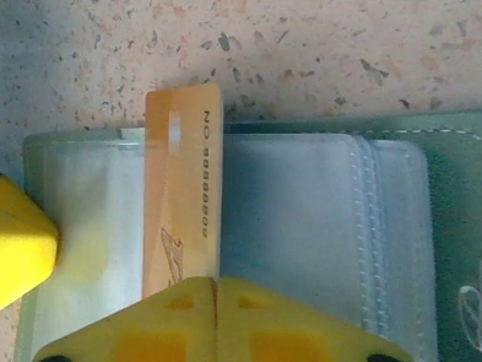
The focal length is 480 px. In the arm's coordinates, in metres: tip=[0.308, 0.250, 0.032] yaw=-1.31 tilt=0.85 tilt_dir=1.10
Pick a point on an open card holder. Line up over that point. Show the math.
Open card holder: pixel (466, 219)
Where the gripper would land: (282, 279)
Error right in the image ≈ 0.040 m
Error up in the image ≈ 0.017 m
Image right, in the arm's axes = (cos(yaw), sin(yaw)) = (cos(-1.31), sin(-1.31)) = (0.258, -0.966)
Image up, in the arm's axes = (-sin(yaw), cos(yaw)) = (0.966, 0.258)
Move = error right × image right + error up × image up = 0.040 × (0.258, -0.966) + 0.017 × (0.966, 0.258) = (0.027, -0.034) m
Target = tip + move = (0.308, 0.250) + (0.027, -0.034) = (0.335, 0.216) m
Distance to move = √(0.027² + (-0.034)²) = 0.043 m
Already lined up (within 0.02 m)? 0.043 ≥ 0.02, so no
